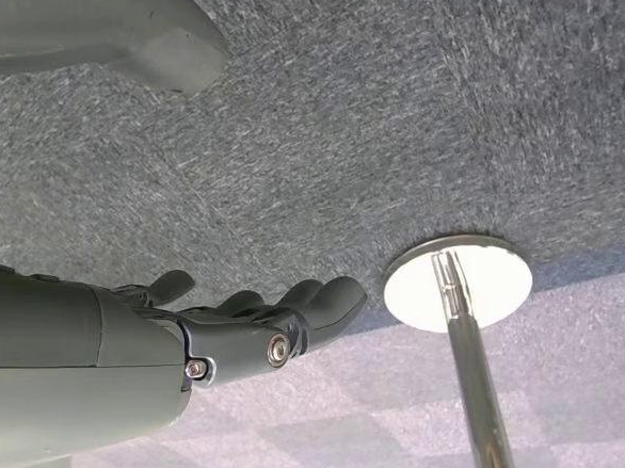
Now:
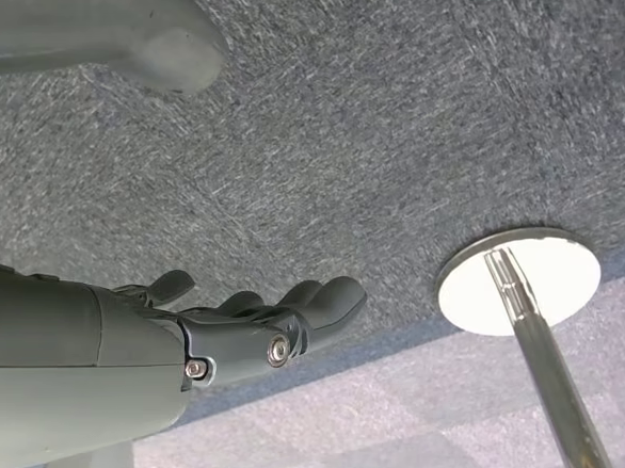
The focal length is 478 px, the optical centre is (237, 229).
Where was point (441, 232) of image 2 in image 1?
[394, 230]
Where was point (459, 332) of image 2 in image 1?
[399, 324]
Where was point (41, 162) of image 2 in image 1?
[5, 112]
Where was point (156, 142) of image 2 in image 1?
[127, 107]
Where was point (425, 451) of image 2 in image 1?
[353, 430]
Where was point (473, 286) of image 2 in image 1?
[417, 283]
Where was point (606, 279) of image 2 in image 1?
[536, 290]
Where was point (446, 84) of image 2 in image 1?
[417, 89]
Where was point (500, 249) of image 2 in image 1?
[447, 252]
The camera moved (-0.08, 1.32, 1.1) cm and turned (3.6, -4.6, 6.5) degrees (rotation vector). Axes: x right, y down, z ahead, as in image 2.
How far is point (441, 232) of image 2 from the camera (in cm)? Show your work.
In image 1: (394, 230)
Lens distortion: small
Corrected for the turn = (394, 230) rotated by (-3.6, 4.6, -6.5) degrees = (439, 240)
Parallax in y = 240 - 232 = 8 px, too small to triangulate
Estimated depth: about 89.1 cm
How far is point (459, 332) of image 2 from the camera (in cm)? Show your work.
In image 1: (399, 324)
Lens distortion: small
Corrected for the turn = (399, 324) rotated by (-3.6, 4.6, -6.5) degrees = (458, 337)
Parallax in y = 337 - 332 = 5 px, too small to triangulate
Estimated depth: about 108.6 cm
